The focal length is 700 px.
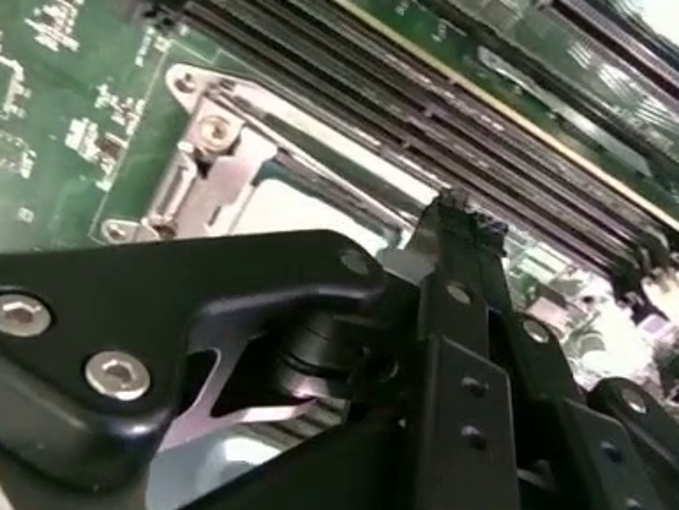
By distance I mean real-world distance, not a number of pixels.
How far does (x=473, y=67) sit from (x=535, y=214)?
55 millimetres

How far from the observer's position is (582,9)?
144 millimetres

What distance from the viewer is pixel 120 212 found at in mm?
208

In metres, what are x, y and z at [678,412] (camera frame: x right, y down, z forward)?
(0.112, 0.052, 0.221)

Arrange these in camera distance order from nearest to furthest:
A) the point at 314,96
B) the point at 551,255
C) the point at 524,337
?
the point at 524,337
the point at 314,96
the point at 551,255

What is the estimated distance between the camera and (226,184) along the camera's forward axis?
0.19 m

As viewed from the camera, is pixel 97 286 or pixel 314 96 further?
pixel 314 96

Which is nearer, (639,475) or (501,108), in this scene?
(639,475)

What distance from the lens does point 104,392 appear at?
0.233 feet

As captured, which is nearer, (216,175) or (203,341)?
(203,341)

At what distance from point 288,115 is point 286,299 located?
89 mm

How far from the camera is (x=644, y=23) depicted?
0.15m

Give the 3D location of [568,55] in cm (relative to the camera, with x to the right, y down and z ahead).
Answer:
(5.3, -4.6, 15.9)

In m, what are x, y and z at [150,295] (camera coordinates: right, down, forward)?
(-0.023, 0.005, 0.086)

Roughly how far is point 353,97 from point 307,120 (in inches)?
0.55

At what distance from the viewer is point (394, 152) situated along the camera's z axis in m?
0.18

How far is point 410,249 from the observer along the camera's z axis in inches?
5.92

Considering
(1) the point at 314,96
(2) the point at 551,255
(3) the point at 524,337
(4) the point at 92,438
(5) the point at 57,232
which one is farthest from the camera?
(5) the point at 57,232

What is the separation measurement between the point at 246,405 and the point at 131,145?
0.11 m

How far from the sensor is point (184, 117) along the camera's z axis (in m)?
0.19

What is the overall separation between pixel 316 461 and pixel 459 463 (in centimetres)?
1.6

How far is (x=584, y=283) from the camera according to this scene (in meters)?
0.20

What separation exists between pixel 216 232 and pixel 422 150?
0.206 ft
